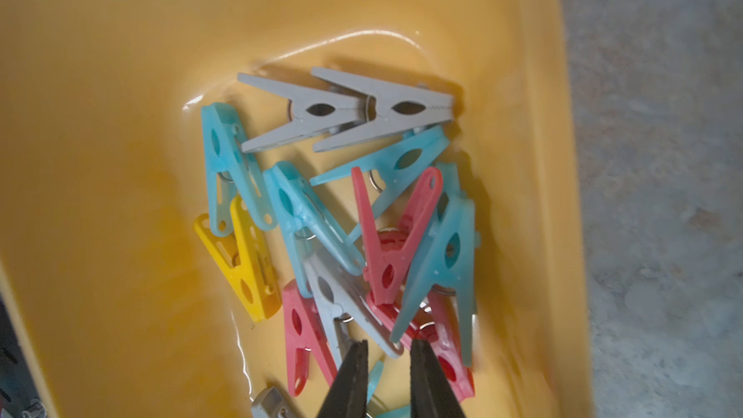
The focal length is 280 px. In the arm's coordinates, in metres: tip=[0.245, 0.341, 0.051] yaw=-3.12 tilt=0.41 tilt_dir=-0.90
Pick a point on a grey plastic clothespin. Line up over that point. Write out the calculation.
Grey plastic clothespin: pixel (343, 309)
Going straight down, the gripper lands at: (396, 337)
Offset right in the image ≈ -0.026 m
Offset up in the image ≈ 0.002 m
Image right, in the arm's axes = (cos(yaw), sin(yaw)) = (cos(-3.12), sin(-3.12)) = (-1.000, -0.022)
Image up, in the arm's axes = (-sin(yaw), cos(yaw)) = (0.022, -1.000)
Move = offset right × image right + offset up × image up = -0.026 × (-1.000, -0.022) + 0.002 × (0.022, -1.000) = (0.026, -0.001) m
New position = tip + move = (0.245, 0.341) + (0.026, -0.001) = (0.271, 0.340) m
Distance to move = √(0.026² + (-0.001)²) = 0.026 m
Lined up already (within 0.02 m)? 0.026 ≥ 0.02, so no
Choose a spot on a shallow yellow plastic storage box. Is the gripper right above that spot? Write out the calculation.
Shallow yellow plastic storage box: pixel (130, 99)
Going straight down, the gripper lands at: (396, 337)
Offset right in the image ≈ -0.111 m
Offset up in the image ≈ 0.081 m
Image right, in the arm's axes = (cos(yaw), sin(yaw)) = (cos(-3.12), sin(-3.12)) = (-1.000, -0.022)
Image up, in the arm's axes = (-sin(yaw), cos(yaw)) = (0.022, -1.000)
Move = offset right × image right + offset up × image up = -0.111 × (-1.000, -0.022) + 0.081 × (0.022, -1.000) = (0.113, -0.079) m
New position = tip + move = (0.245, 0.341) + (0.113, -0.079) = (0.358, 0.262) m
Distance to move = √(0.113² + (-0.079)²) = 0.138 m
Lined up (within 0.02 m)? 0.138 ≥ 0.02, so no
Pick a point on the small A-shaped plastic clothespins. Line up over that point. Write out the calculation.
Small A-shaped plastic clothespins: pixel (390, 247)
Going straight down, the gripper lands at: (396, 337)
Offset right in the image ≈ -0.004 m
Offset up in the image ≈ 0.029 m
Image right, in the arm's axes = (cos(yaw), sin(yaw)) = (cos(-3.12), sin(-3.12)) = (-1.000, -0.022)
Image up, in the arm's axes = (-sin(yaw), cos(yaw)) = (0.022, -1.000)
Move = offset right × image right + offset up × image up = -0.004 × (-1.000, -0.022) + 0.029 × (0.022, -1.000) = (0.005, -0.029) m
New position = tip + move = (0.245, 0.341) + (0.005, -0.029) = (0.250, 0.312) m
Distance to move = √(0.005² + (-0.029)²) = 0.029 m
Lined up already (within 0.02 m)? 0.029 ≥ 0.02, so no
